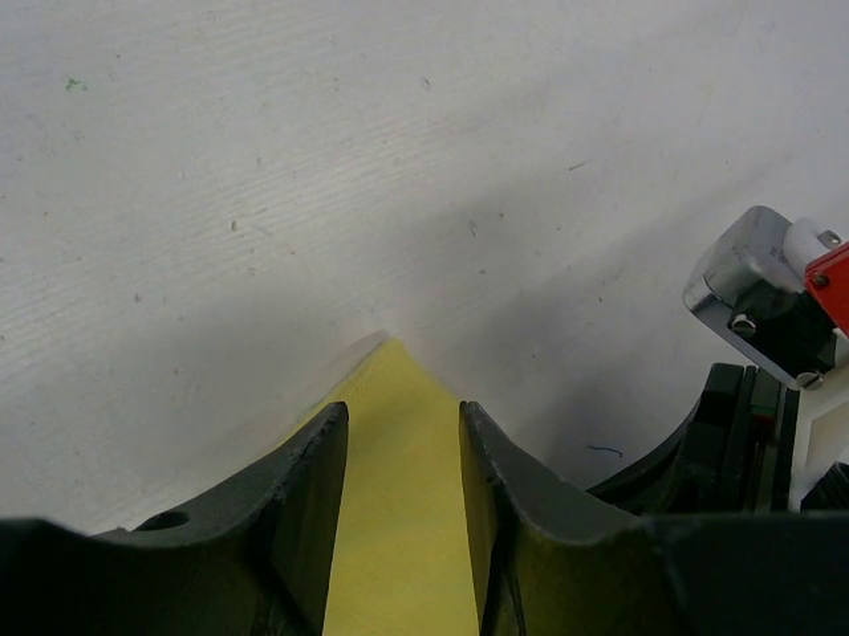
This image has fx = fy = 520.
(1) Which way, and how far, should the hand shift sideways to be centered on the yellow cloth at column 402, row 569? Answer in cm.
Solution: 0.5 cm left.
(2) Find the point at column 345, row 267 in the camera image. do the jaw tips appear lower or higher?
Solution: Lower.
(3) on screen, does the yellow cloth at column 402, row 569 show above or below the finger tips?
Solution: Below.
